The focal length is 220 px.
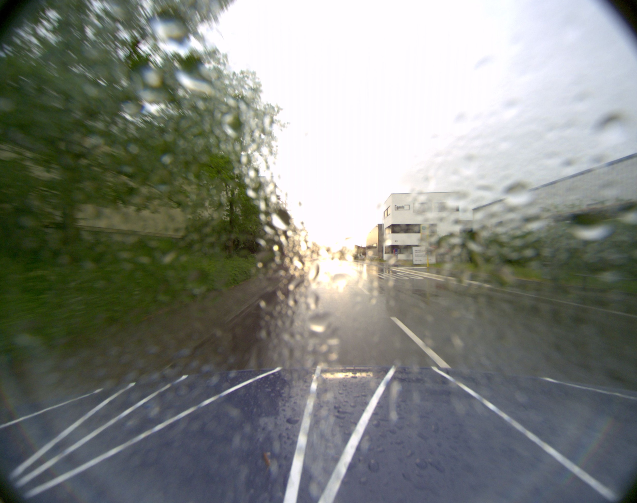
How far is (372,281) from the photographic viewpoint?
12679mm

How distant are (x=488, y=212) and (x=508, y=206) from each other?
8.99 feet

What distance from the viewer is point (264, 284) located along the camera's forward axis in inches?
450

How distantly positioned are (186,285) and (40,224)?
455 cm

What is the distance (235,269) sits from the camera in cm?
1131

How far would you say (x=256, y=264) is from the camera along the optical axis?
15099 mm

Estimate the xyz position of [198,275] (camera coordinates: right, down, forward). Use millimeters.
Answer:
(-4342, 783, 8018)

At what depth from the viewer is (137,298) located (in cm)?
501

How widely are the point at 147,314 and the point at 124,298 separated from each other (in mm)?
734

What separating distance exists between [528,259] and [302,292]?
43.1 ft

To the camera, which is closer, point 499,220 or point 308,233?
point 499,220

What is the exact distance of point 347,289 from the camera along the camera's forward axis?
1003cm

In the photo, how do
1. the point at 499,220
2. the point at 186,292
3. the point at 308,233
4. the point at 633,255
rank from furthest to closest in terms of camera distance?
the point at 308,233, the point at 499,220, the point at 633,255, the point at 186,292

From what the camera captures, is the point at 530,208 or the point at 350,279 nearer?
the point at 350,279

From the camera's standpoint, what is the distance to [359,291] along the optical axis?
972 cm

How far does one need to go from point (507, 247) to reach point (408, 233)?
25.8 m

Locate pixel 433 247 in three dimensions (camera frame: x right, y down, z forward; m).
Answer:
(11.11, -0.65, 21.81)

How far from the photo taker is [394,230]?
3998 centimetres

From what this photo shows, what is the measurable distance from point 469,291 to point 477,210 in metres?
18.9

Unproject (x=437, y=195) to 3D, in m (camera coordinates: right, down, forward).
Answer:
(20.39, -10.25, 38.91)

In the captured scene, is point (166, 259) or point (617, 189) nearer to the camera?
point (166, 259)

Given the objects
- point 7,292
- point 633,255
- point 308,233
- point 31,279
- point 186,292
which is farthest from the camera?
point 308,233

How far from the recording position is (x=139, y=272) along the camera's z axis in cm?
608
